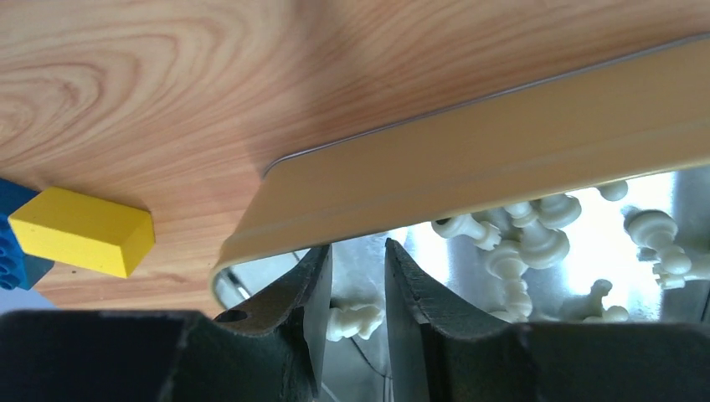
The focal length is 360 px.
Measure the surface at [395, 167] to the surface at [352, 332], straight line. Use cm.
10.9
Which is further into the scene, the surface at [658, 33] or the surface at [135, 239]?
surface at [135, 239]
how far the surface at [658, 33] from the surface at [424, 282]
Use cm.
10.4
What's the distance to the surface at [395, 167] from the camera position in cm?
11.5
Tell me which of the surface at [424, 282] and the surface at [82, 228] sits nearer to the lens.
surface at [424, 282]
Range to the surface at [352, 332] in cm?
18.9
